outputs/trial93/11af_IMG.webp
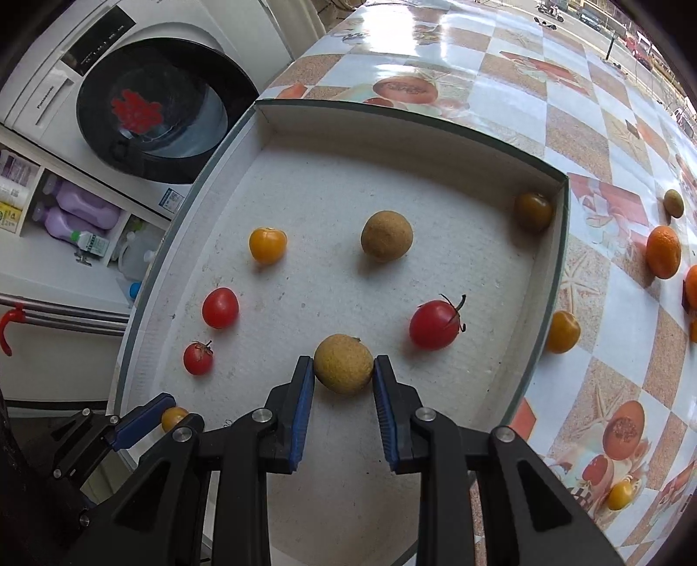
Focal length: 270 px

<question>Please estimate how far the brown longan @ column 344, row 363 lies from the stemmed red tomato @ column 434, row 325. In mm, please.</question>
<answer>approx. 41 millimeters</answer>
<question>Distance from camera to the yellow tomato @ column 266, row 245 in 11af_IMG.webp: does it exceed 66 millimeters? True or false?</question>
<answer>true</answer>
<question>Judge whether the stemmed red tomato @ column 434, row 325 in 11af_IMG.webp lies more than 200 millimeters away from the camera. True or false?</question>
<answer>false</answer>
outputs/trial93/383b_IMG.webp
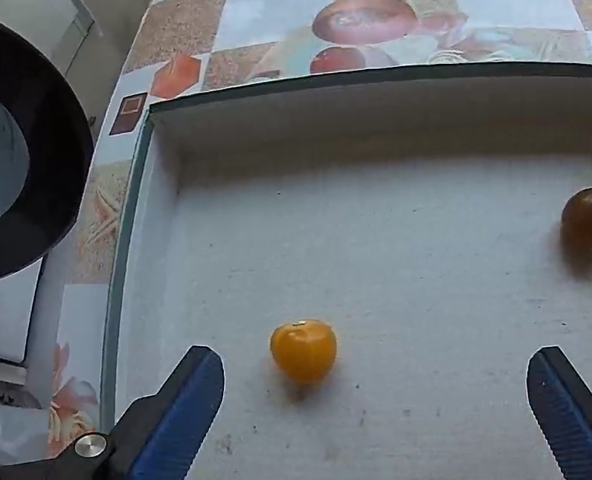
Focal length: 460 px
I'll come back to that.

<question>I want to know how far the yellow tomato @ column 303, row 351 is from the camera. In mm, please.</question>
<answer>approx. 141 millimeters</answer>
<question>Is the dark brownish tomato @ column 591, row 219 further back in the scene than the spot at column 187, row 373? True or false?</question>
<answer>true</answer>
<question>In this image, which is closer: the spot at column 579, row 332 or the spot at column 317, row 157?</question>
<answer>the spot at column 579, row 332</answer>
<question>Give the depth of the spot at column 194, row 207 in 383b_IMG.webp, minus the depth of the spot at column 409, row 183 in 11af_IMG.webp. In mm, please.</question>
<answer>52 millimeters</answer>
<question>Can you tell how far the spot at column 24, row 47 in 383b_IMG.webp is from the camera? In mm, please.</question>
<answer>approx. 359 millimeters</answer>
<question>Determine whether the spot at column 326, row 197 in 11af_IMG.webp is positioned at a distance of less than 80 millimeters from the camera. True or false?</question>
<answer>false</answer>
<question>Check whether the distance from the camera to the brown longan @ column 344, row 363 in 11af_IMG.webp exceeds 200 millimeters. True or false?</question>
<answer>false</answer>
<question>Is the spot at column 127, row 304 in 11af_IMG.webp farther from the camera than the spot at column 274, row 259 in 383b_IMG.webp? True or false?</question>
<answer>true</answer>
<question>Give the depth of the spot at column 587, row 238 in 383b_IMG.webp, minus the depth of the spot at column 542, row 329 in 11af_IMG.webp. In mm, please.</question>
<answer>50 millimeters</answer>
